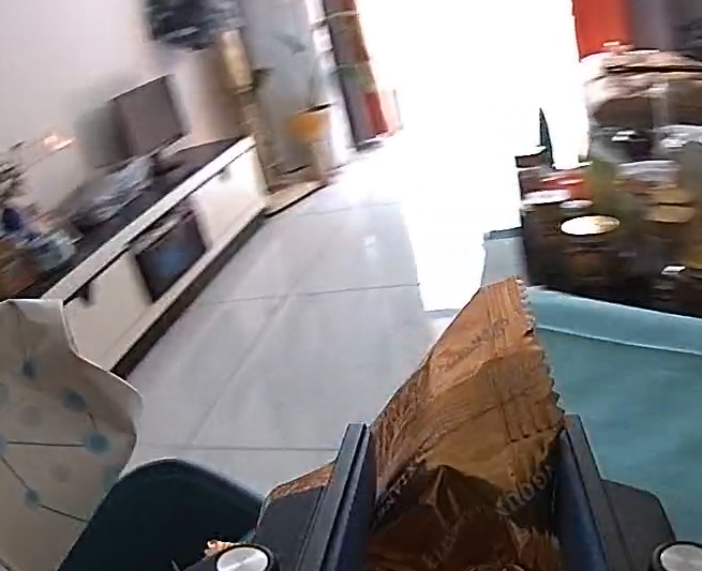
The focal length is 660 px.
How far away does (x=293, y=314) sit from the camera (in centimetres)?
223.6

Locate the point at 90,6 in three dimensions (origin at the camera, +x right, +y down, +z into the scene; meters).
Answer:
(-1.154, -1.168, 2.498)

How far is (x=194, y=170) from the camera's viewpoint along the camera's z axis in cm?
267.5

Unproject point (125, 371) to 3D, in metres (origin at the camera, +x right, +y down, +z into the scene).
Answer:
(-0.767, 0.284, 2.132)

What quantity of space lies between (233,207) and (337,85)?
120.3cm

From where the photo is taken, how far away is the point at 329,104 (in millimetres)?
3517

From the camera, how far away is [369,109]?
379.5 cm

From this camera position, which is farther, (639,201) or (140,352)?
(140,352)

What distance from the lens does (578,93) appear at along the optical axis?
2.505 meters

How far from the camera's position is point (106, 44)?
8.568 ft

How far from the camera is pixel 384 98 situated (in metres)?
3.816

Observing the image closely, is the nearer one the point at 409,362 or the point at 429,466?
the point at 429,466

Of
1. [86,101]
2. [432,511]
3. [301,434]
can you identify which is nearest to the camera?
[432,511]

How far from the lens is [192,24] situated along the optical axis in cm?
302.1

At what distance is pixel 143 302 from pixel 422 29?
8.153 feet

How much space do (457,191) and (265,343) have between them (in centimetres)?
126.4

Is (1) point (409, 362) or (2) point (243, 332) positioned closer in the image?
(1) point (409, 362)

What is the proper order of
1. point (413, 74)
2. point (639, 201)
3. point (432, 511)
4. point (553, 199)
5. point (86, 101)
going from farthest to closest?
point (413, 74) > point (86, 101) > point (553, 199) > point (639, 201) > point (432, 511)

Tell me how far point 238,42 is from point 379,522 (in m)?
3.421

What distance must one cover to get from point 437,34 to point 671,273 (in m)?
3.218

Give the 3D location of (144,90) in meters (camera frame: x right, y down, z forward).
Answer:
(-0.944, -0.855, 2.765)

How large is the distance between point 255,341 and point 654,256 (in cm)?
142.4

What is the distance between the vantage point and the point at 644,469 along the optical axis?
0.943 ft
